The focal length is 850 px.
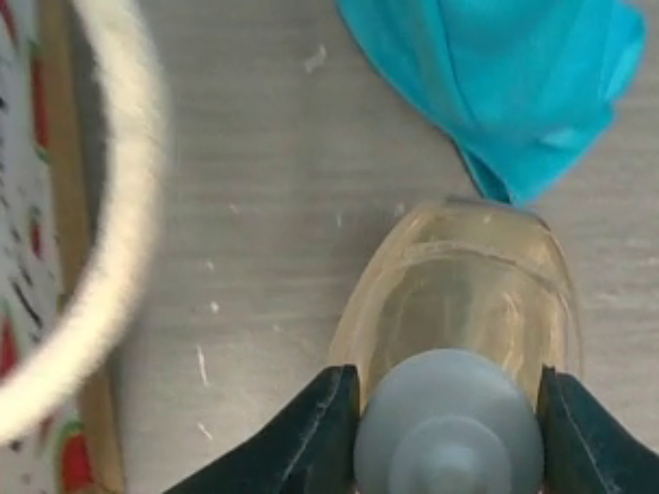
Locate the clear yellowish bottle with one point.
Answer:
(451,287)

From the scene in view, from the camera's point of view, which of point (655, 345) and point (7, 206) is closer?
point (7, 206)

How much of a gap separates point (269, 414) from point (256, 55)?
150 millimetres

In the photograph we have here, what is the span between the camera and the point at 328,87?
36.8 centimetres

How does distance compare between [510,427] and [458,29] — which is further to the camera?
[458,29]

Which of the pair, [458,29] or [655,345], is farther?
[655,345]

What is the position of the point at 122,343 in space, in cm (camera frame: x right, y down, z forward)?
(-8.3, 4.0, 36.2)

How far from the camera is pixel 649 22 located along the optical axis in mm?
369

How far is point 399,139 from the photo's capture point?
0.366 metres

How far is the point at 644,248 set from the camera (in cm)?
36.3

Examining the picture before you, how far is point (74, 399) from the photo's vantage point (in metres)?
0.349

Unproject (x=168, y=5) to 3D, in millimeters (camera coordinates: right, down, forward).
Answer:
(-65, -99, 370)

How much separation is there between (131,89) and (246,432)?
24.3cm

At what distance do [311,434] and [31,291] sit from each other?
0.198 m

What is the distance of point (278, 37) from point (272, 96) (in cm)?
2.5

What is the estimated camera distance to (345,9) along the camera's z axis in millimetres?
364

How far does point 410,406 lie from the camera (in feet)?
0.404

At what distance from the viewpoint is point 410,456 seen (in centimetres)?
11.9
